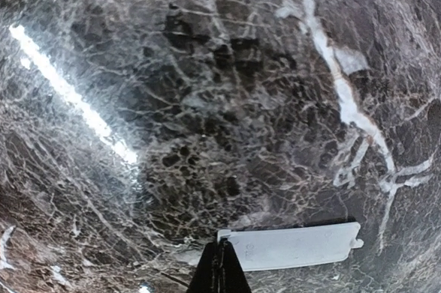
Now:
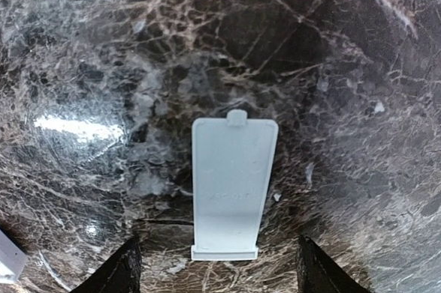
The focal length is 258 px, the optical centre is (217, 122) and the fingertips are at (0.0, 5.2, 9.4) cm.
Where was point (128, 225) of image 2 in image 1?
[142, 267]
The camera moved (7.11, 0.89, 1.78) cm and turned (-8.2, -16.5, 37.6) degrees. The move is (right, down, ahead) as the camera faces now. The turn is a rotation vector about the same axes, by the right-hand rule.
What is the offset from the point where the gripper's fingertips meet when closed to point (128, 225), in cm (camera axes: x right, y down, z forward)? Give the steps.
Match in image 1: (142, 267)
Lens distortion: too large to triangulate
Depth by eye ≈ 9.0 cm
Right of the camera ≈ -3.4 cm
Down from the camera ≈ 4.0 cm
From the fingertips = (right, down, depth) - fingertips = (-3.4, 4.0, 9.0) - (0.0, 5.2, 9.4) = (-3.4, -1.2, -0.4) cm
Would the fingertips close on that exact spot? maybe
